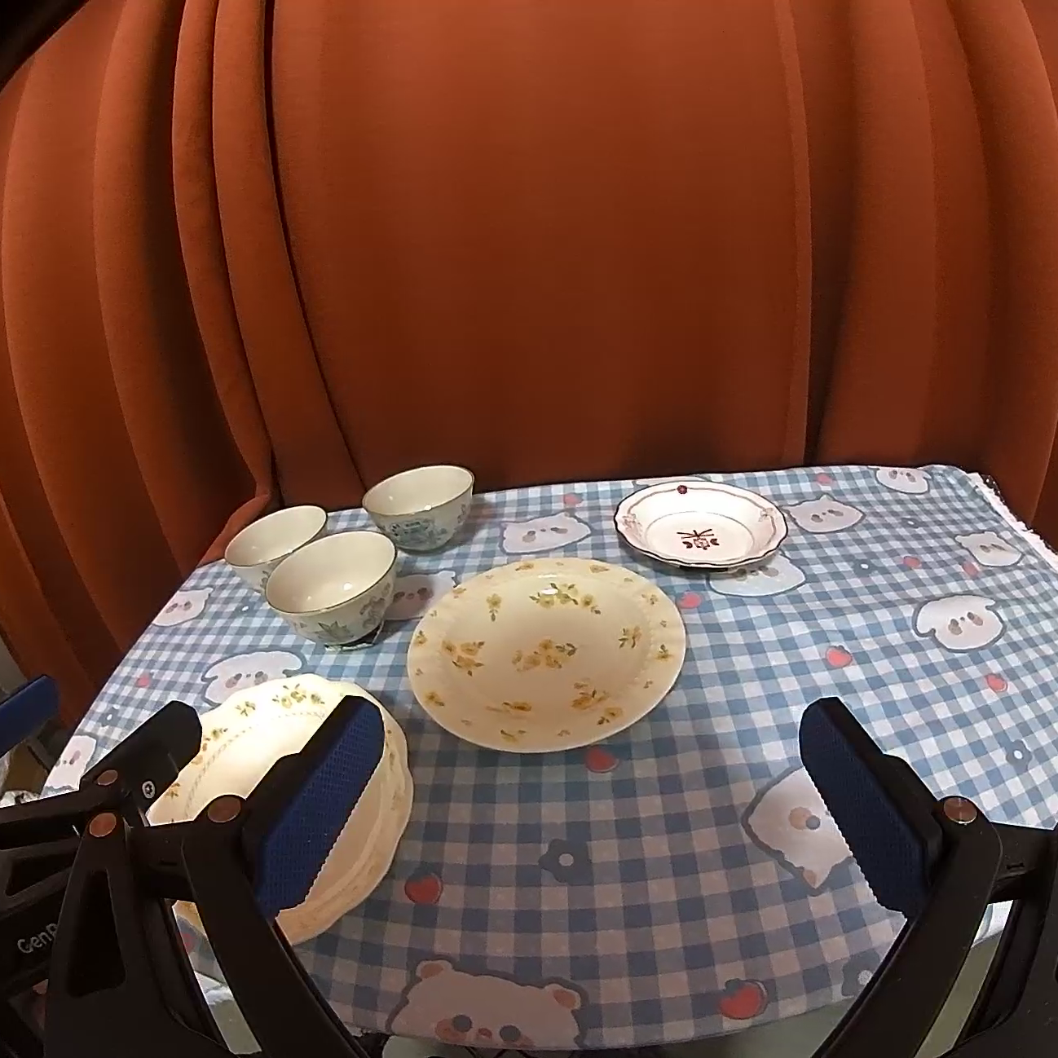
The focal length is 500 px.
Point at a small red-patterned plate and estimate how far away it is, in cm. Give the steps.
Position in the image: (701, 522)
Edges: (615, 516), (787, 533)
Size in pixels = √((787 − 615)² + (533 − 516)²) = 173 px
Physical size ≈ 17.7 cm
Distance from the camera = focal length × physical size / size in pixels = 500 × 17.7 / 173 = 51.2 cm
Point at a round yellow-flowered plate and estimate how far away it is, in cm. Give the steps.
Position in the image: (546, 653)
Edges: (407, 664), (686, 646)
Size in pixels = √((686 − 407)² + (664 − 646)²) = 280 px
Physical size ≈ 20.3 cm
Distance from the camera = focal length × physical size / size in pixels = 500 × 20.3 / 280 = 36.2 cm
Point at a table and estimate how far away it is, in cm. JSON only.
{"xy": [1002, 588], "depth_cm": 41.4}
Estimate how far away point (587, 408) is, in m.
0.599
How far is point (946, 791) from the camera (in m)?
0.249
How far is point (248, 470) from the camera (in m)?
0.653
